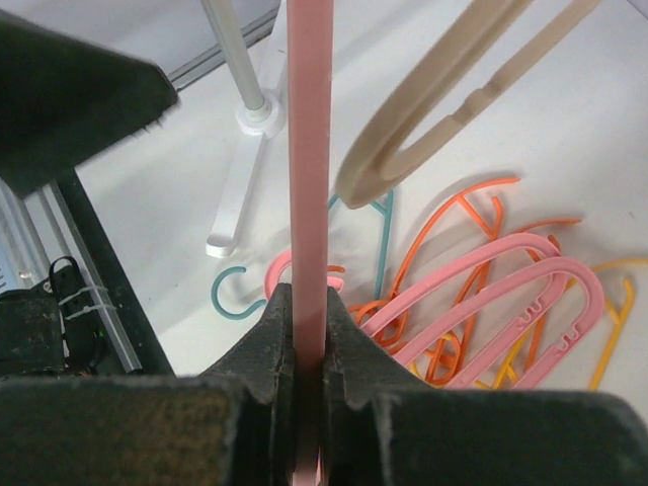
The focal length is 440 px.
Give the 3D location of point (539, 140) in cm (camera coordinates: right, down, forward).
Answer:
(25.2, -12.0, 51.4)

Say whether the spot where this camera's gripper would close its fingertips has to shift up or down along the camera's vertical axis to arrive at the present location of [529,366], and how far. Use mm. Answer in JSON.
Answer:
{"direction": "down", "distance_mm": 108}

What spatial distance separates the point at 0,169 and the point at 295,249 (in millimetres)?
121

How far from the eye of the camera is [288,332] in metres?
0.10

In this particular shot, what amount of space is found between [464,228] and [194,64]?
0.44 metres

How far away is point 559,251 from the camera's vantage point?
446 millimetres

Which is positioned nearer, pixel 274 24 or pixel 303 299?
pixel 303 299

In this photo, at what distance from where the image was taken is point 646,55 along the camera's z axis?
52.3cm

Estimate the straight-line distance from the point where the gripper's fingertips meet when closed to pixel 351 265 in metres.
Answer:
0.35

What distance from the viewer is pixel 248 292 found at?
0.51m

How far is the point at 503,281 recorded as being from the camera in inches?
17.22

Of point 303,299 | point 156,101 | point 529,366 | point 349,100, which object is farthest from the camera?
point 349,100

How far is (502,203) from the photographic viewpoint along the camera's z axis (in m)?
0.50

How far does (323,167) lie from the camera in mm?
76

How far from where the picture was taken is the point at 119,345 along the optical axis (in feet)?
1.66

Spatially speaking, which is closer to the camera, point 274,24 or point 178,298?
point 178,298

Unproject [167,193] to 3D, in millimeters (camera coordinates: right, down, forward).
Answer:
(-199, -62, 550)

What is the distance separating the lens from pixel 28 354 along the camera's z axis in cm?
38.4

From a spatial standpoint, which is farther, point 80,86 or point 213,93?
point 213,93

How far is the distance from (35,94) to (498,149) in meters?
0.49

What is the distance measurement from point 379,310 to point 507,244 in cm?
14.9

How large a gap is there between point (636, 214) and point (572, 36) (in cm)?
23.3

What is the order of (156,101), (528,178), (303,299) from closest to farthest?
(303,299) → (156,101) → (528,178)

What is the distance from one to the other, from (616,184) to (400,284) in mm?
268

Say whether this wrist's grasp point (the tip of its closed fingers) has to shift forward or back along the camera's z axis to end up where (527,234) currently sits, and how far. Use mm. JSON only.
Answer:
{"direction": "forward", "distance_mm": 302}

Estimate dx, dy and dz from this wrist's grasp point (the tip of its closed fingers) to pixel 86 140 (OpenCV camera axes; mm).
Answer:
(-68, -49, -17)

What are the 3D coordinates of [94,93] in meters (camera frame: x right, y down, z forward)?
(-0.066, -0.043, 0.123)
